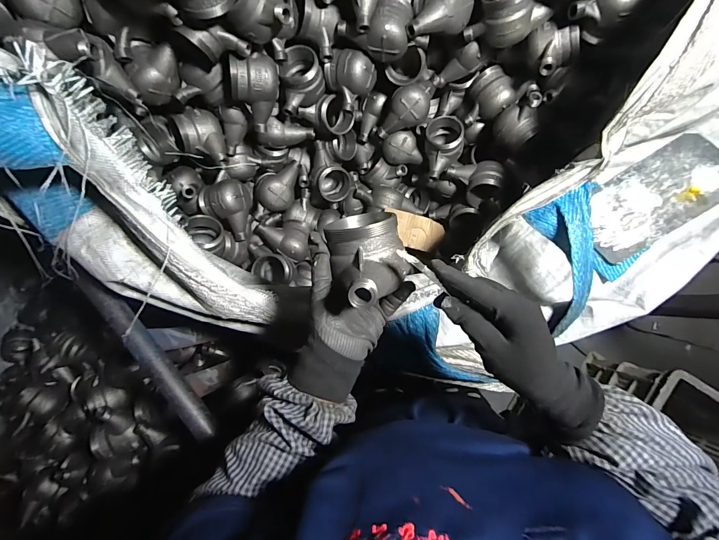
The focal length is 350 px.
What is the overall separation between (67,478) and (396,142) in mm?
1033

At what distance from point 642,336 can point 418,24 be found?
130.5cm

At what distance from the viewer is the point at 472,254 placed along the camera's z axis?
0.550 metres

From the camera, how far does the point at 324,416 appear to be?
32.2cm

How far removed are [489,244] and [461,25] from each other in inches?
15.05

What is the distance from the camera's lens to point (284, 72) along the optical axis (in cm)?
66.0

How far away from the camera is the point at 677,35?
400 mm

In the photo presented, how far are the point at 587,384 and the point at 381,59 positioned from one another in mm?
605

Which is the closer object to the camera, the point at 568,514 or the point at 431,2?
the point at 568,514

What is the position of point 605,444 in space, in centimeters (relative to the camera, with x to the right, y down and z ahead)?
(19.9, 14.0, 28.0)

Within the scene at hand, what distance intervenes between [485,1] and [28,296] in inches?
58.49

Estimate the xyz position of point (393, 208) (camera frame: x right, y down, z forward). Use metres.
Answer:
(0.076, -0.140, 0.778)

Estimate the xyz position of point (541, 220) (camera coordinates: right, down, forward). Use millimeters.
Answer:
(259, -71, 487)

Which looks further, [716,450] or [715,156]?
[716,450]

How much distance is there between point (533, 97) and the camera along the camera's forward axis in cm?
63.3

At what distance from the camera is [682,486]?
273mm

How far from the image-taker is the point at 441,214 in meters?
0.821

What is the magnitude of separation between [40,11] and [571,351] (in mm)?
1536

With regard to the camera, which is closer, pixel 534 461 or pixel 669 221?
pixel 534 461

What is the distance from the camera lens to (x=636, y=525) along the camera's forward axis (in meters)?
0.243

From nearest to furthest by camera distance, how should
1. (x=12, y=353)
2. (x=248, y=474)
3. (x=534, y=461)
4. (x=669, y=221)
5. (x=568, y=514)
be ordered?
(x=568, y=514) → (x=534, y=461) → (x=248, y=474) → (x=669, y=221) → (x=12, y=353)

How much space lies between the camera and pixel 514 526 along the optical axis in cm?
22.0

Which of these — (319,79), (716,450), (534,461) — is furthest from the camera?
(716,450)
